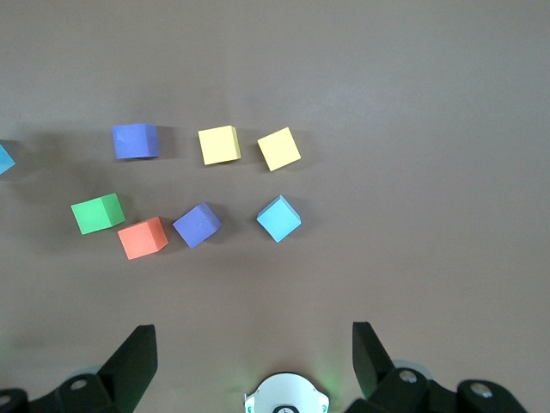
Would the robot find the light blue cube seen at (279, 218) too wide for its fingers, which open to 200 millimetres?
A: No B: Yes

A

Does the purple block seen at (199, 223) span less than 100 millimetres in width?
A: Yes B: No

A

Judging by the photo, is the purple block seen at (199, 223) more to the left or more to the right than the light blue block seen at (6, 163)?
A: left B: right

B

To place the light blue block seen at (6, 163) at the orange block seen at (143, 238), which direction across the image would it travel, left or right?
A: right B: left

A

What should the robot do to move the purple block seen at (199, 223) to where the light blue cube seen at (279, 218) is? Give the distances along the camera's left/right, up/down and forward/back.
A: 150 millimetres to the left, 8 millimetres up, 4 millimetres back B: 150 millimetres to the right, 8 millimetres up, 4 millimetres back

B

